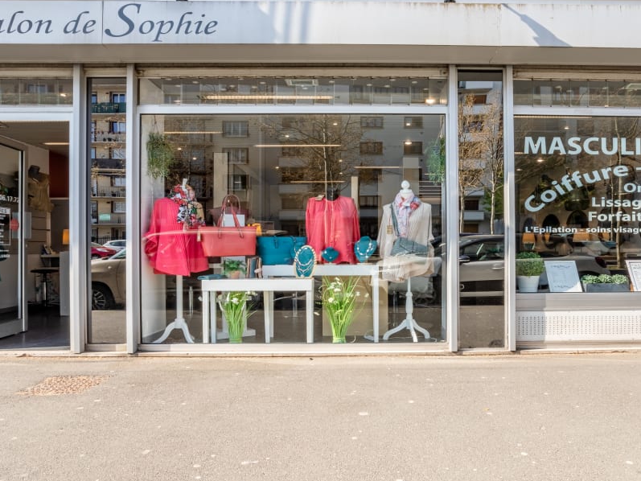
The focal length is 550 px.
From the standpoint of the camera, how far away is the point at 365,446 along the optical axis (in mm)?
3458

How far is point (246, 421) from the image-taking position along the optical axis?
397 centimetres

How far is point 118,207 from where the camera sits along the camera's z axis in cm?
631

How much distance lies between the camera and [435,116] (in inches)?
234

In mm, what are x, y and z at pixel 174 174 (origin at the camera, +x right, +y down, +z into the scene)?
(-1658, -755, 6532)

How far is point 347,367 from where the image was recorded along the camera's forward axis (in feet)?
17.9

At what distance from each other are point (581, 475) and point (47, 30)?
5.96 meters

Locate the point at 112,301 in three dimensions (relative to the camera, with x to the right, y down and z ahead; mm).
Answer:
(-2274, 672, 6310)

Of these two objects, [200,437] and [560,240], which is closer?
[200,437]

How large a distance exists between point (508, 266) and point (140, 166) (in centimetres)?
420

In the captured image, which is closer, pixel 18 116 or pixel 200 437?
pixel 200 437

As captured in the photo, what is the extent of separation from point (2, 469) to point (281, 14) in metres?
4.34

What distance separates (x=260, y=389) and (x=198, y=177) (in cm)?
289

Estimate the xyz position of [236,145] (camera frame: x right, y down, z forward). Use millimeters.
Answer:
(-950, -1103, 6476)

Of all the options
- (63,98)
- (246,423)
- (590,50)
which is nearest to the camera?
(246,423)

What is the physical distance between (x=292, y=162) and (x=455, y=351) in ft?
9.29

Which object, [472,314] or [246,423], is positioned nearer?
[246,423]

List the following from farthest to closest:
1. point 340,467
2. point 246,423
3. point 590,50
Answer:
point 590,50 → point 246,423 → point 340,467

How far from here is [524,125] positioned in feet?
19.5

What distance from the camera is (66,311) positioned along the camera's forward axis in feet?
29.6

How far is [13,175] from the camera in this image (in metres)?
7.93

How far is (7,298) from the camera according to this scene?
24.6 feet

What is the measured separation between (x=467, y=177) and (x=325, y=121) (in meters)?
1.72
